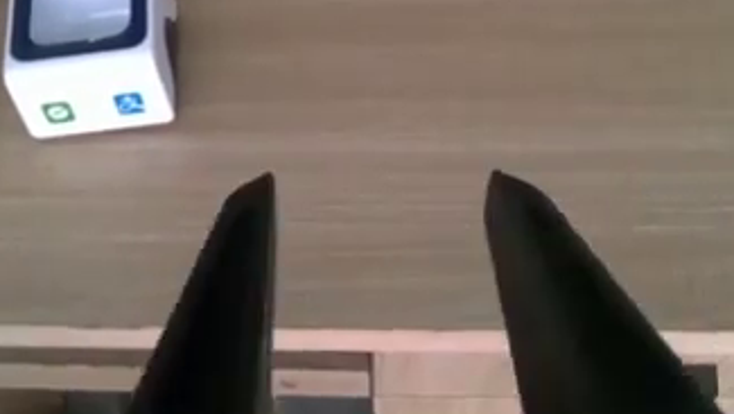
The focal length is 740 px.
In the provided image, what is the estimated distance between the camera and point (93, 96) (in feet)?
1.475

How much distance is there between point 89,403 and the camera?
1111 millimetres

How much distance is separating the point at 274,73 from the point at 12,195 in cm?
18.8

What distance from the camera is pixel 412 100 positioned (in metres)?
0.488

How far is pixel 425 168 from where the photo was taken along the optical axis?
1.502 ft

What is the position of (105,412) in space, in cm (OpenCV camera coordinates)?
(-40.6, 31.9, 110.7)

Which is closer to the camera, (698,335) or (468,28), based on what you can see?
(698,335)

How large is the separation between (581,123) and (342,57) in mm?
163

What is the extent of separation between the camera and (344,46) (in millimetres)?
518

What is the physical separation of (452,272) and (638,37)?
0.226 metres

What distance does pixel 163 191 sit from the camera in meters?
0.450

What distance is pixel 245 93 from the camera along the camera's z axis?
494 millimetres

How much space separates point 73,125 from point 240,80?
0.114 m

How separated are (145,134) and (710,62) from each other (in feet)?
1.224

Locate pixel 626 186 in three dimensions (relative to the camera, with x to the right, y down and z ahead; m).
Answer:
(0.153, -0.011, 0.449)

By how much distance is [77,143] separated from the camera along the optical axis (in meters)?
0.474

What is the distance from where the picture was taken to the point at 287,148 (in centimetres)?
46.8

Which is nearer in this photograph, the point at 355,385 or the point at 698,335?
the point at 698,335

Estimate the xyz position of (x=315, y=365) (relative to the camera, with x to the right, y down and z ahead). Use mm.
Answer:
(-34, 104, 480)

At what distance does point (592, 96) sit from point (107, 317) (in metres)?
0.330
